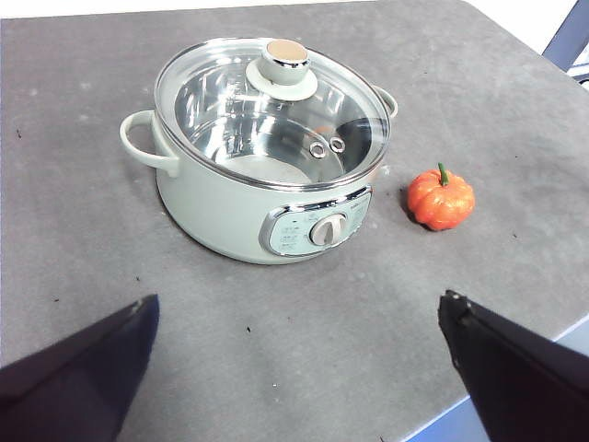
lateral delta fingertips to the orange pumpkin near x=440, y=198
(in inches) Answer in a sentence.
The lateral shift required before the jaws line up with the orange pumpkin near x=440, y=198 is 6.8 in right.
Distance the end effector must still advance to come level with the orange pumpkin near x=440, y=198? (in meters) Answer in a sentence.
The remaining forward travel before the fingers are even with the orange pumpkin near x=440, y=198 is 0.382 m.
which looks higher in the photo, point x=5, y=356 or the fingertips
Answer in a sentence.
In the photo, the fingertips appear higher than point x=5, y=356.
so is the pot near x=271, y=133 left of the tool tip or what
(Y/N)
Y.
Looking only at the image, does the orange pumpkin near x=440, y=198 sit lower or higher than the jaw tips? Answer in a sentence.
In the image, the orange pumpkin near x=440, y=198 appears higher than the jaw tips.
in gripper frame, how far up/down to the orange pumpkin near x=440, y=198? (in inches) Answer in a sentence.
The gripper's vertical error to the orange pumpkin near x=440, y=198, expressed in its own frame, is 3.3 in down.
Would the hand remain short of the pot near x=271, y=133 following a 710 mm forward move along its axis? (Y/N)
N.
